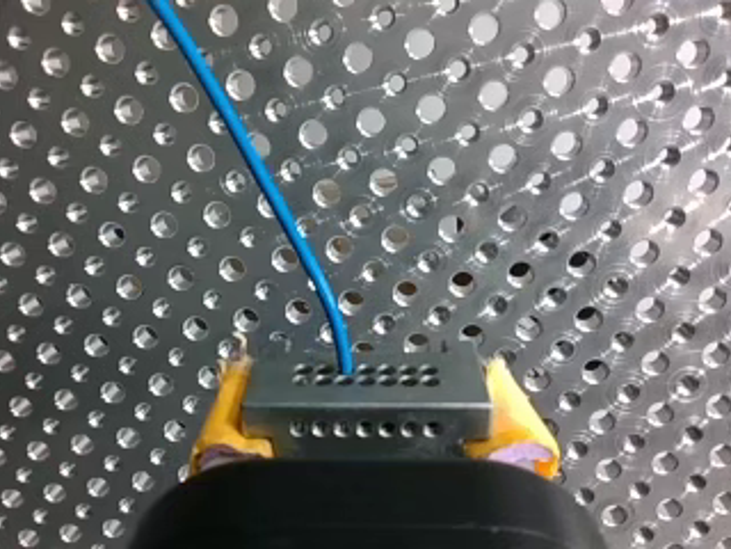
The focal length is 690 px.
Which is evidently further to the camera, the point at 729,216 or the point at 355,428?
the point at 729,216

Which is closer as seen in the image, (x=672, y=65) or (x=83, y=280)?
(x=672, y=65)

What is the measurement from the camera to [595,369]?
247 mm

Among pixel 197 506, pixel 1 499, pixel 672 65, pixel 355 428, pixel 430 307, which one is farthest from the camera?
pixel 1 499

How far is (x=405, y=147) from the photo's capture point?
0.232 m

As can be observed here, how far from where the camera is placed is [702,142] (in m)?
0.221

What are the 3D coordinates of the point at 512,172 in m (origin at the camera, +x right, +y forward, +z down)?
(0.049, 0.229, -0.033)

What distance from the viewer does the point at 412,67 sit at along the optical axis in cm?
22.2

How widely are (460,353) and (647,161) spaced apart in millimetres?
133

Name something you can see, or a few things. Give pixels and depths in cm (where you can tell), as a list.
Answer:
- blue cable (256,172)
- grey connector block (366,401): 11.2 cm

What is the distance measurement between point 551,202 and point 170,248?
0.134 metres

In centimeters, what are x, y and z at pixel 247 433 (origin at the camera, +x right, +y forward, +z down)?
(-2.0, 11.4, 2.6)

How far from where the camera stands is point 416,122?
8.95 inches

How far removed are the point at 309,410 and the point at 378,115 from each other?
0.138 meters

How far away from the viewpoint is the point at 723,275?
23.2 cm

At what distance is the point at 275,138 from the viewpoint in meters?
0.233

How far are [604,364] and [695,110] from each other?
89 millimetres

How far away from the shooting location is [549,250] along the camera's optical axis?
9.25 inches
